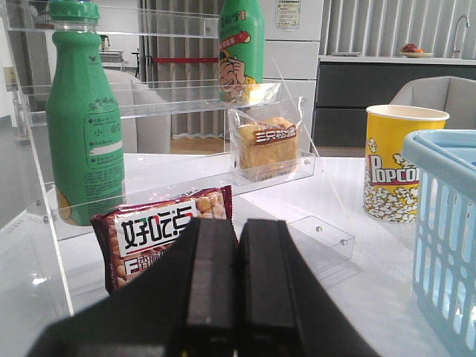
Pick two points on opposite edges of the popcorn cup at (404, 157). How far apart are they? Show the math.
True span: about 19.5 cm
Opposite edges: (400, 221), (408, 106)
Span in pixels = sqrt((408 - 400)^2 + (221 - 106)^2) = 115 px
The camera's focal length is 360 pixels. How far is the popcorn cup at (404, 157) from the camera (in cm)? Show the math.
Distance = focal length * true span / span in pixels = 360 * 19.5 / 115 = 61.0 cm
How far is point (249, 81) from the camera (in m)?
0.514
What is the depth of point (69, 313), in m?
0.301
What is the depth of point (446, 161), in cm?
30.2
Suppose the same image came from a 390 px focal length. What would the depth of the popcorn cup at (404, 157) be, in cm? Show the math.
Distance = focal length * true span / span in pixels = 390 * 19.5 / 115 = 66.1 cm
